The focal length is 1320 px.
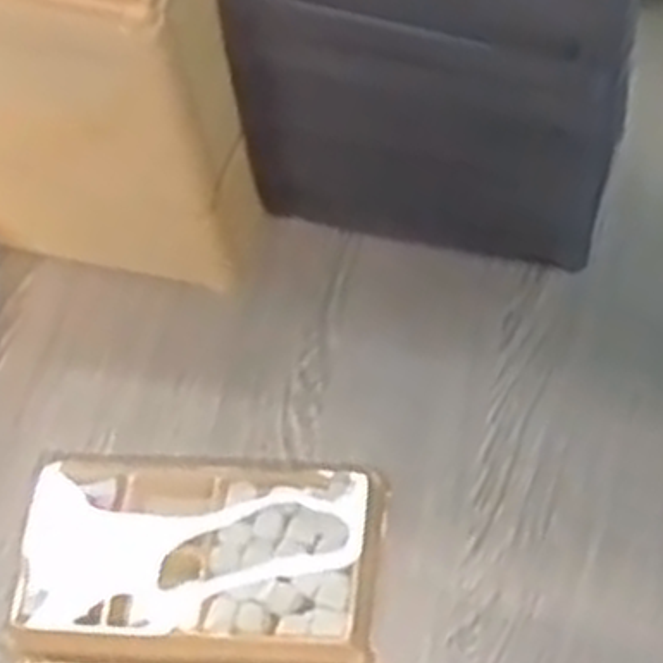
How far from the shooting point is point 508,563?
18.98 inches

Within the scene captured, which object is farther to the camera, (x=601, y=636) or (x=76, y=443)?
(x=76, y=443)

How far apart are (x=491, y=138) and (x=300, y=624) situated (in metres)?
0.194

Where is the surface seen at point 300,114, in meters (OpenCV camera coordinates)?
(-0.011, -0.083, 0.524)

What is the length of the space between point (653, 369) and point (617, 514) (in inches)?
2.61

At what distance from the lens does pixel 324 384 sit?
53.6cm

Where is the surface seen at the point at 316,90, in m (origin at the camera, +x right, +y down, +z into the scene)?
(-0.005, -0.090, 0.510)

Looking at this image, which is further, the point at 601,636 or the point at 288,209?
the point at 288,209

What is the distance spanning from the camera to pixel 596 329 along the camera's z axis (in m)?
0.539

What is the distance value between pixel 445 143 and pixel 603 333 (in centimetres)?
10.2

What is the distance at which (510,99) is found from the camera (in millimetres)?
483

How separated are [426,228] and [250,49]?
0.103 m

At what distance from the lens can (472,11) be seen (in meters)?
0.459

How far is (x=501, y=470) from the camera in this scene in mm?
505

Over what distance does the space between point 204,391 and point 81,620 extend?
0.113 meters

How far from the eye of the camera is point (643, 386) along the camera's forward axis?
518mm

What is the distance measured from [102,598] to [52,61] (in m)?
0.191

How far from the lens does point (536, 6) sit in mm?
449

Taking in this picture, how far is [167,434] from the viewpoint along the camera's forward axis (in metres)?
0.537

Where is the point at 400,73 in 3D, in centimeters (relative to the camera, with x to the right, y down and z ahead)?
(2.5, -9.3, 49.0)
